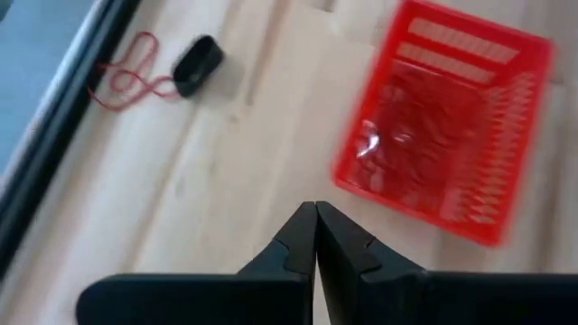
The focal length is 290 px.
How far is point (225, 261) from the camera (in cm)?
23.1
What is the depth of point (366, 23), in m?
0.273
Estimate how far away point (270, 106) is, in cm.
25.8
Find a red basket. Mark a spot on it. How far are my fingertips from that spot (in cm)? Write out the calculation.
Where the fingertips would meet: at (318, 216), depth ≈ 11.0 cm
Red basket: at (430, 159), depth ≈ 24.0 cm
Forward = object depth − fingertip depth = 24.0 − 11.0 = 13.0 cm
Right of the fingertips ≈ 10.5 cm
Down from the fingertips ≈ -2.4 cm
Straight-line distance = √(forward² + right² + down²) = √(13.0² + 10.5² + (-2.4)²) = 16.9 cm
